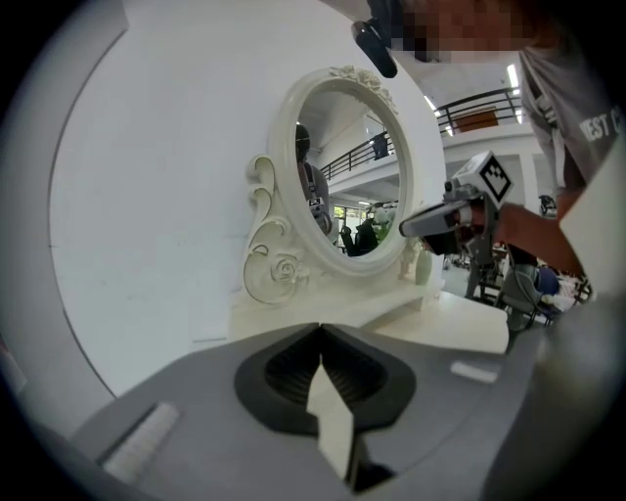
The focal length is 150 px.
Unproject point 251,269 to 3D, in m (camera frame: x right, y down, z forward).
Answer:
(-0.123, 0.036, 0.272)

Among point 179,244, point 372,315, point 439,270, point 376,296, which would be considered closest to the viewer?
point 179,244

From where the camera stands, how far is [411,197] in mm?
484

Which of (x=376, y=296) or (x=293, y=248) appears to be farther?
(x=376, y=296)

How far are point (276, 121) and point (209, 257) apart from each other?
312 millimetres

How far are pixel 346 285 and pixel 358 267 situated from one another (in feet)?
0.195

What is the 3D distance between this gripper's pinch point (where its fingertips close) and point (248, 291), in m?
0.219

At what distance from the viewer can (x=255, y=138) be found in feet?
0.813

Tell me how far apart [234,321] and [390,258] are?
485mm

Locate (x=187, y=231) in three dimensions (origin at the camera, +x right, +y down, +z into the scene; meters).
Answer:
(-0.251, -0.039, 0.235)

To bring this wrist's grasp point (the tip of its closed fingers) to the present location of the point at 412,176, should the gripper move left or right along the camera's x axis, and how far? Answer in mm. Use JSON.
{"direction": "right", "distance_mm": 362}

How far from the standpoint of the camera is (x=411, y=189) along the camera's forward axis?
18.93 inches

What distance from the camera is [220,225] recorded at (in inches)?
10.24

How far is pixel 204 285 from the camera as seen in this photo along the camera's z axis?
0.267 metres

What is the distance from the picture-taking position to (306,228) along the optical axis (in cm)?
30.1

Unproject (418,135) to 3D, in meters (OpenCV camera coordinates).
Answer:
(0.478, -0.539, 0.498)

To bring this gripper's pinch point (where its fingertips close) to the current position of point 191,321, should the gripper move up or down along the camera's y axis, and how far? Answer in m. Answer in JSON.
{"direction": "down", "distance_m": 0.107}

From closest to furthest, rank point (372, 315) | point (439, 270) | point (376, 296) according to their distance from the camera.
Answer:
point (372, 315) → point (376, 296) → point (439, 270)

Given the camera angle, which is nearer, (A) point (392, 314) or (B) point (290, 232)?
(B) point (290, 232)

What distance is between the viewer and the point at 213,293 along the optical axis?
276 millimetres

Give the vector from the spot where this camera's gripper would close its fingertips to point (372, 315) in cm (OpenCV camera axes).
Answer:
(13.5, 10.8, 23.0)

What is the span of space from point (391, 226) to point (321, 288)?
38.0 cm

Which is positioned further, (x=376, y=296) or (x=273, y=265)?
(x=376, y=296)

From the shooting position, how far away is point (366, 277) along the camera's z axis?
0.424 m

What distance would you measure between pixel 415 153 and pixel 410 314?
638 mm

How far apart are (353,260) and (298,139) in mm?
326

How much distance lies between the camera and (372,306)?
0.372 meters
